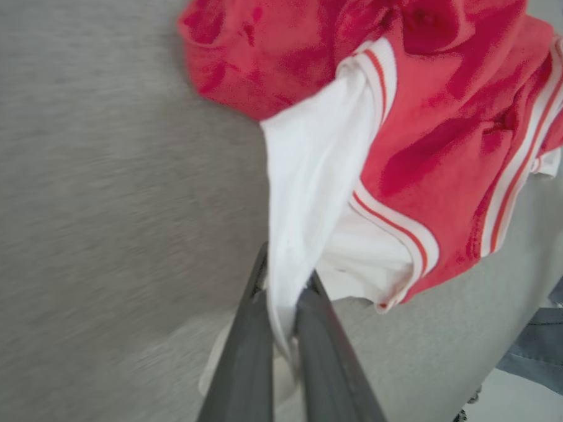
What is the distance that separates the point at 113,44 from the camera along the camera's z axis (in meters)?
0.123

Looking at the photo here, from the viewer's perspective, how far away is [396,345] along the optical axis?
190 mm

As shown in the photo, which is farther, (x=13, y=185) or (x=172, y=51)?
(x=172, y=51)

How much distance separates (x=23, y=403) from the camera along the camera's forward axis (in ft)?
0.348

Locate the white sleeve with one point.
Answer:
[317,174]

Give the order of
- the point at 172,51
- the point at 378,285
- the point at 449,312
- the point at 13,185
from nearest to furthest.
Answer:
the point at 13,185 → the point at 172,51 → the point at 378,285 → the point at 449,312

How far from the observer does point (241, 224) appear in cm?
14.3

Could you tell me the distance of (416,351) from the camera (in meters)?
0.200

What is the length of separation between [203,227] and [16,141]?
0.074 meters

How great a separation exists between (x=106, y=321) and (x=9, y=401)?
0.130ft

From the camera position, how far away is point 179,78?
5.25 inches

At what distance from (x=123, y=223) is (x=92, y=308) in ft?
0.111

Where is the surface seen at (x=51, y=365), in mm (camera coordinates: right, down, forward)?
(-84, 56, 110)

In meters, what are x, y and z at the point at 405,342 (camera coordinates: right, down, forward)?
(0.078, 0.083, 0.194)

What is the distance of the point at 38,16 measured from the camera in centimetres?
11.2

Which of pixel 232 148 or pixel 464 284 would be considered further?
pixel 464 284

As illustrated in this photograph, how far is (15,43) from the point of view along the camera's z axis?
0.108 metres
